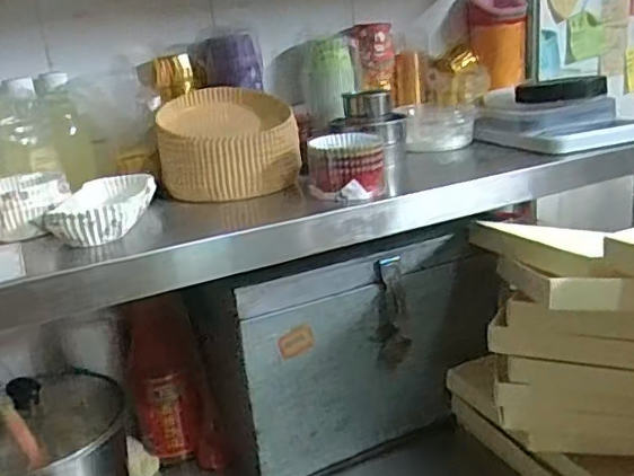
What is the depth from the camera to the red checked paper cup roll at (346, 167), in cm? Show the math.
Edges: (307, 167), (384, 167)
True size parallel to the image plane ≈ 7.9 cm
Size in the image = 384 - 307 = 77 px
Focal length ≈ 660 px
Depth = focal length × true size / size in the image = 660 × 7.9 / 77 = 67.7 cm
